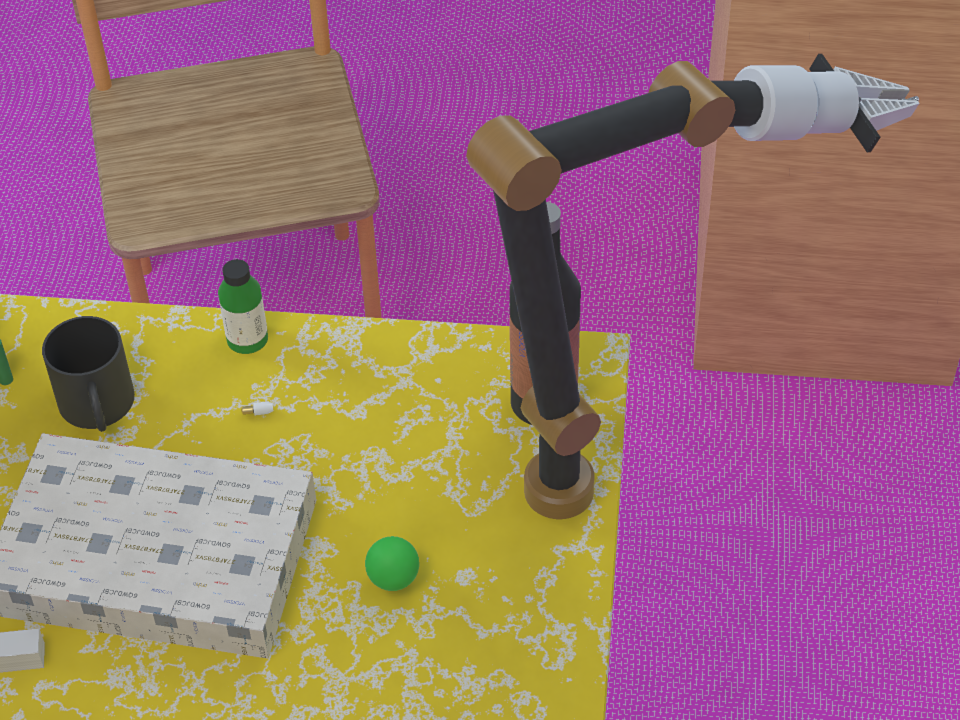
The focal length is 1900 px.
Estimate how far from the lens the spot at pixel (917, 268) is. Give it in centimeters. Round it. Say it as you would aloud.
Three hundred sixteen centimetres

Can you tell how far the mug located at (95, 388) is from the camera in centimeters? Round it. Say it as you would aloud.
Two hundred seven centimetres

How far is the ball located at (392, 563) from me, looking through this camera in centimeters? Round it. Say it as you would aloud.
One hundred ninety-five centimetres

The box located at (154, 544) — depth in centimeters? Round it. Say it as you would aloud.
One hundred ninety-seven centimetres

